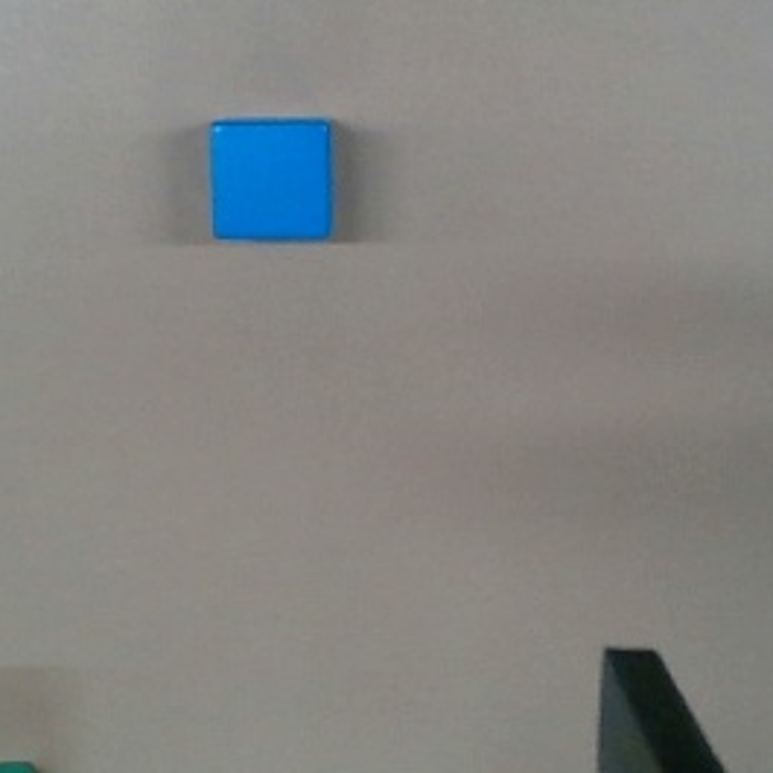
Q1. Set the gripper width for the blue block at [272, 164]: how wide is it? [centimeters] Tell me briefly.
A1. About 5.0 cm.

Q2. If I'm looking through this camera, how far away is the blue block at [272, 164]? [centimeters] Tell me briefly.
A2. Depth: 47.4 cm.

